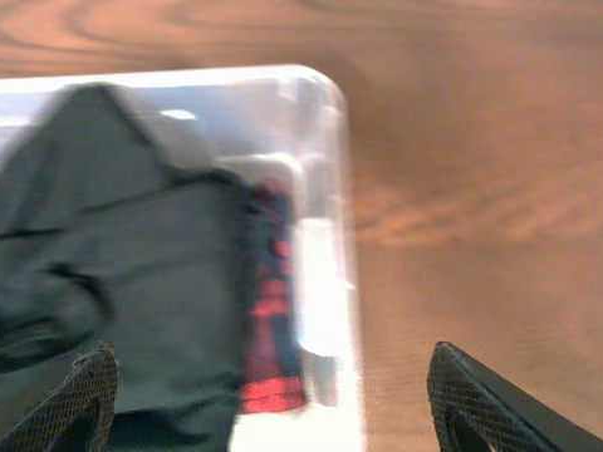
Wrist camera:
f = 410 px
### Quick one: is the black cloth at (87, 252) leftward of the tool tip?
Yes.

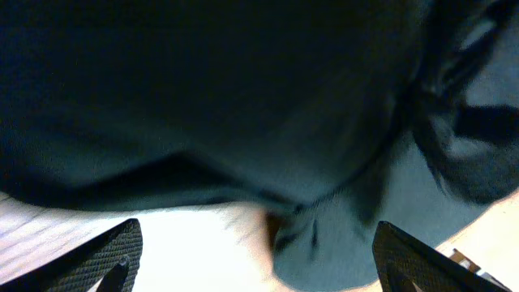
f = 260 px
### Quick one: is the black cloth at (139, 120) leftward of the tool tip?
Yes.

